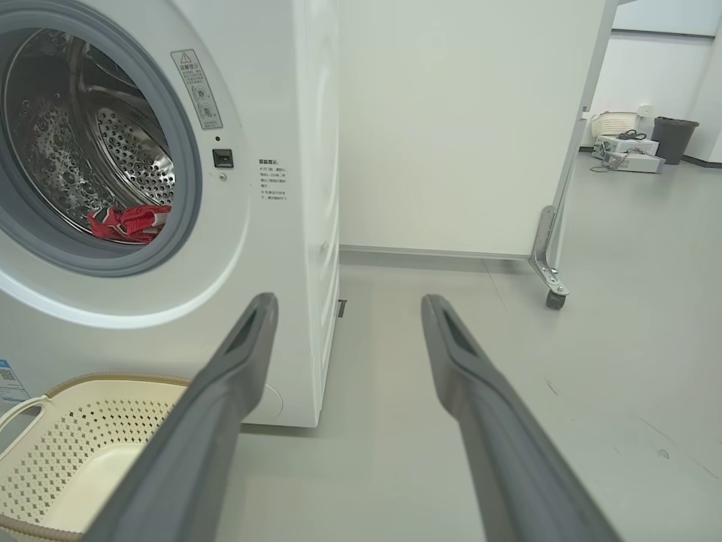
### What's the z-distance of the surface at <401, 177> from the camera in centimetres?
Roughly 109.4 centimetres.

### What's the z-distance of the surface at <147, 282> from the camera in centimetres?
Roughly 49.2 centimetres.

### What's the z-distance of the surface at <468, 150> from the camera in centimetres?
Roughly 106.2 centimetres.

